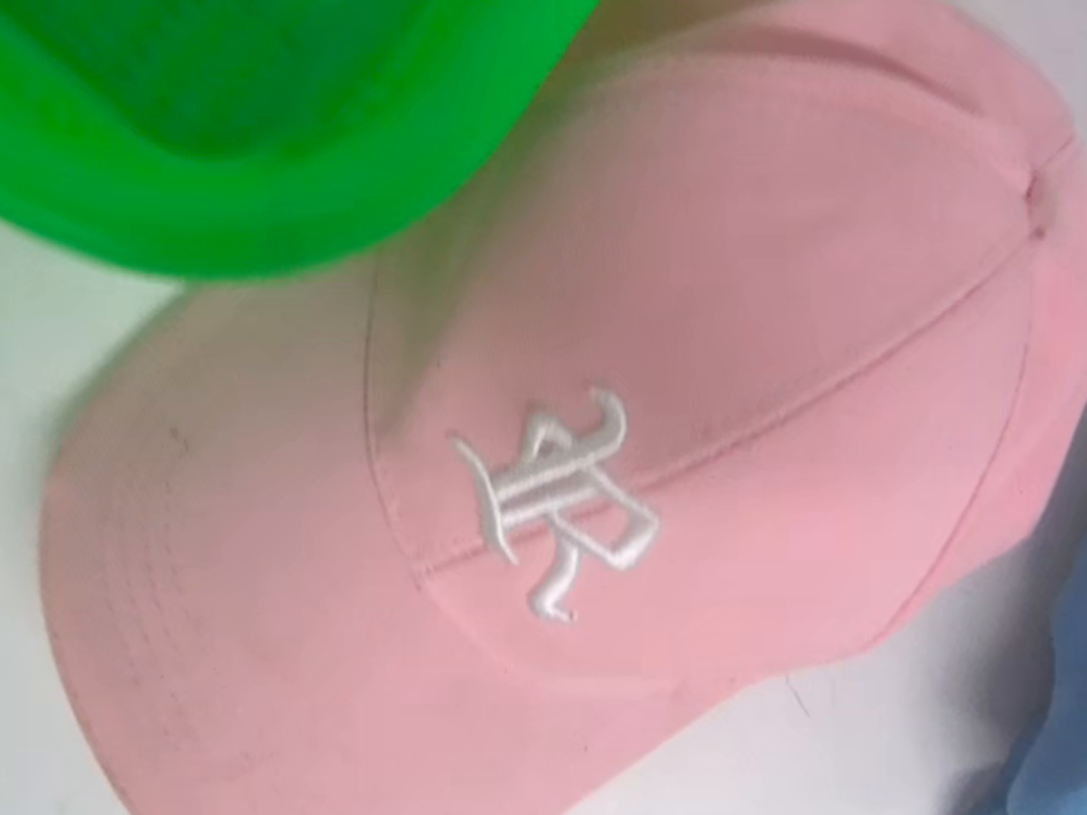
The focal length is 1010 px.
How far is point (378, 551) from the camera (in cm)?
23.4
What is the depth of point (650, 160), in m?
0.200
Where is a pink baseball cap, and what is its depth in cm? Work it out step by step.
Pixel: (460, 498)
Endpoints: (116, 786), (1046, 84)
Apparent span = sqrt((1046 - 116)**2 + (786 - 84)**2) = 1165 px
True span ~ 24.5 cm
Depth = focal length * true span / apparent span = 1010 * 24.5 / 1165 = 21.2 cm
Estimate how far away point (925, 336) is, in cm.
19.5
